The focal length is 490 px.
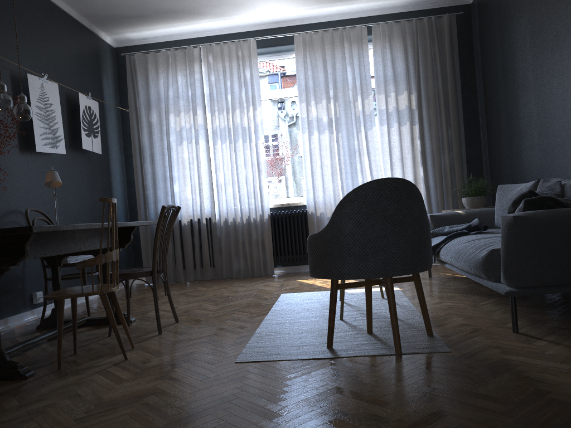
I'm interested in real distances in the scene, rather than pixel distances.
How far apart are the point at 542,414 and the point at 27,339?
3.10 meters

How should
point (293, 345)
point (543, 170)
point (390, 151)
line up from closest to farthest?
point (293, 345) < point (543, 170) < point (390, 151)

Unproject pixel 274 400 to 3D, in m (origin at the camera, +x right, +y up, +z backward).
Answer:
(-0.04, -0.66, -1.82)

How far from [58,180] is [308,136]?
9.66ft

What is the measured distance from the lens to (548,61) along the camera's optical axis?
384 cm

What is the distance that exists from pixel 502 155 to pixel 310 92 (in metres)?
2.19

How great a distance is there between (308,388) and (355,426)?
392mm

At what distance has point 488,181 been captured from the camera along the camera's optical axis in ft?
18.4

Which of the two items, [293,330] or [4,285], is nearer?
[293,330]

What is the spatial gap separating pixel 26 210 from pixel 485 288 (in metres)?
3.65

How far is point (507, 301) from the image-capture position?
10.6 ft

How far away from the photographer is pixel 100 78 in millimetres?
5689

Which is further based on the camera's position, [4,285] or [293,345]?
[4,285]

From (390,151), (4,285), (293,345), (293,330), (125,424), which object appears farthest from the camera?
(390,151)

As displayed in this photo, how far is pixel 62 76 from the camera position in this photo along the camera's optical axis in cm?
488

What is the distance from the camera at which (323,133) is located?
5.68 meters

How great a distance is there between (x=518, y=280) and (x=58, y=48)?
4.61 meters

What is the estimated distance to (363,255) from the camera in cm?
227

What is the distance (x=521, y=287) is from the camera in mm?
2458

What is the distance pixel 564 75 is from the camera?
11.8 feet

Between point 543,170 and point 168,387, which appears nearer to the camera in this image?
point 168,387

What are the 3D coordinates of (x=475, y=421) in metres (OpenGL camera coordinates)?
(0.58, -0.61, -1.51)

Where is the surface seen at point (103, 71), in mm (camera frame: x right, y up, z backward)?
(-2131, 1760, -5788)
